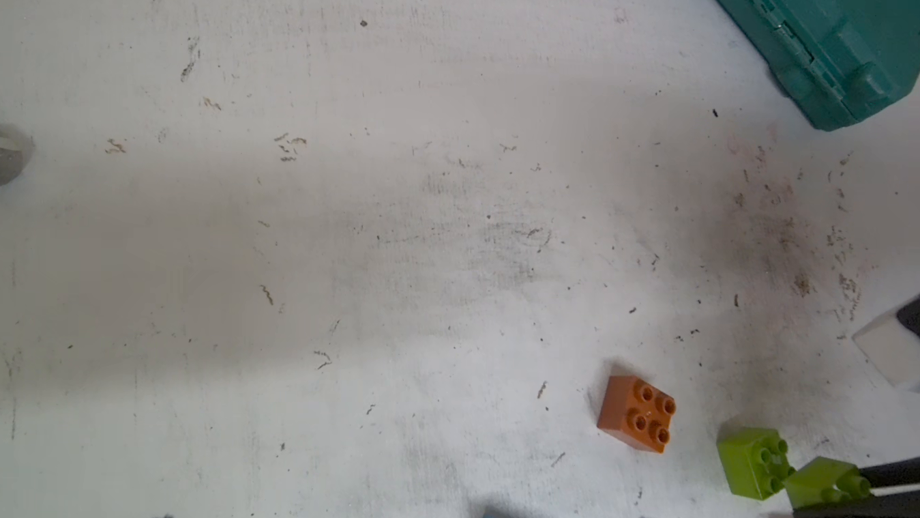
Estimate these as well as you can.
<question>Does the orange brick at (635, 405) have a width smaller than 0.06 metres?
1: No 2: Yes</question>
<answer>2</answer>
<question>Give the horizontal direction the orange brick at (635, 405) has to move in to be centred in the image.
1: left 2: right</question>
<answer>1</answer>
